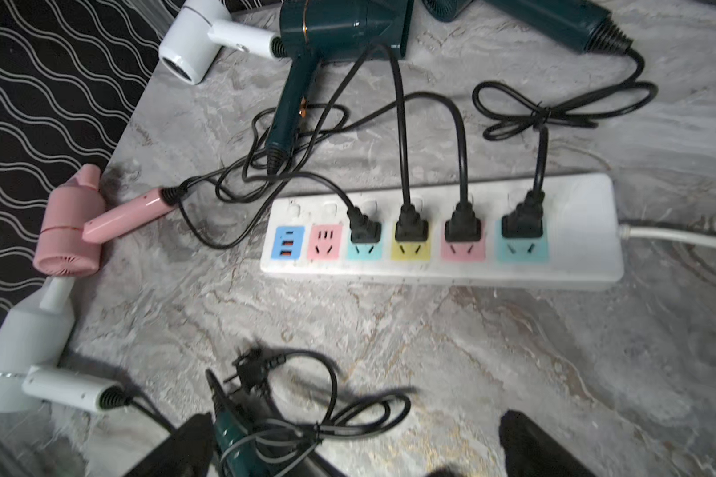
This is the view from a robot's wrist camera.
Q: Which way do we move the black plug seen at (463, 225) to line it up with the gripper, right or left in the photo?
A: left
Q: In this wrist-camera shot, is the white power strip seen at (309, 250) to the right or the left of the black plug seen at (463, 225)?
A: left
